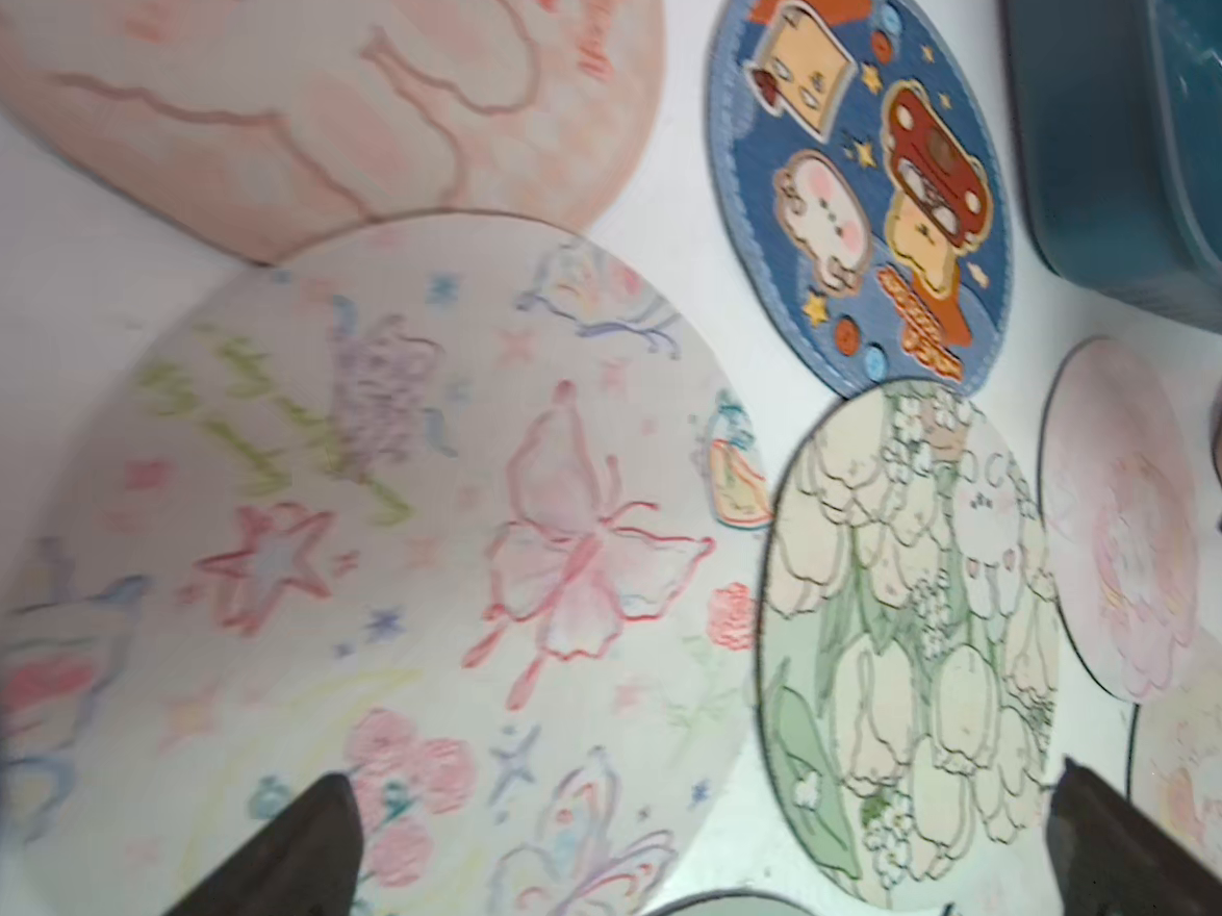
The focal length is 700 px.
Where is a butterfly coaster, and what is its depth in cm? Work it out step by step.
Pixel: (396, 560)
Endpoints: (59, 493), (738, 748)
Size in pixels = sqrt((738 - 59)**2 + (748 - 493)**2) = 725 px
Physical size ~ 17.2 cm
Distance from the camera = focal length * physical size / size in pixels = 700 * 17.2 / 725 = 16.6 cm
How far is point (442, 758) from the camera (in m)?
0.161
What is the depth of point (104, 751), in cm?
12.8
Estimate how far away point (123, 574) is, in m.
0.132
